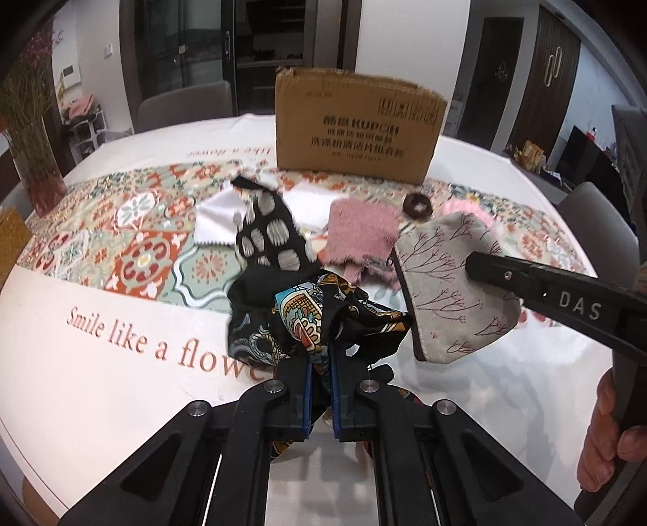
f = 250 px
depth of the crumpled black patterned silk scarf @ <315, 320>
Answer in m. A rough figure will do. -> 0.09 metres
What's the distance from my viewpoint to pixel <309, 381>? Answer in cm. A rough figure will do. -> 8 centimetres
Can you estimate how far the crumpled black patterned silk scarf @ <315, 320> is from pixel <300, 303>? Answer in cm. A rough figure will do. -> 1 centimetre
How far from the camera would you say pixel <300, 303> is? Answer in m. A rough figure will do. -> 0.10 metres
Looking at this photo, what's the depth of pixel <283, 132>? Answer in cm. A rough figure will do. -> 30 centimetres
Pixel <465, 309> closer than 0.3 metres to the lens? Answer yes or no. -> yes
